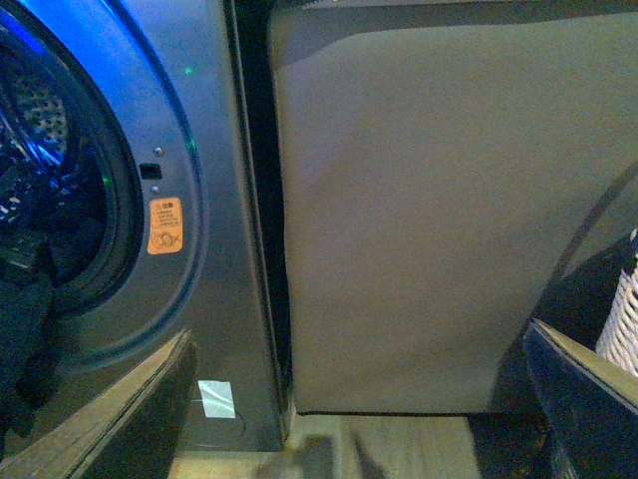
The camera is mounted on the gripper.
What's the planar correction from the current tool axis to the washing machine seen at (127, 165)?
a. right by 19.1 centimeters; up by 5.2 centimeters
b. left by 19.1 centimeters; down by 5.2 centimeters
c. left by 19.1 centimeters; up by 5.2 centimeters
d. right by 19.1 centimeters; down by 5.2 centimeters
b

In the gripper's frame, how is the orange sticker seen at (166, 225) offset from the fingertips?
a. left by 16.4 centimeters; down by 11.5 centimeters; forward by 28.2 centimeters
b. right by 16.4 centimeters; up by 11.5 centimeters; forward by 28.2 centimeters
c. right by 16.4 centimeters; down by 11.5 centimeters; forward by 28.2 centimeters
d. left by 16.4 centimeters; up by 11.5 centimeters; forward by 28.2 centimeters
a

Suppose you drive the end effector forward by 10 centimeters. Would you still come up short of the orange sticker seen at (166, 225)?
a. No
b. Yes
b

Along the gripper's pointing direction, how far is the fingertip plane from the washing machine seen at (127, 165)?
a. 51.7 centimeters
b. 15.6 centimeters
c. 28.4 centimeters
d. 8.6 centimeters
c

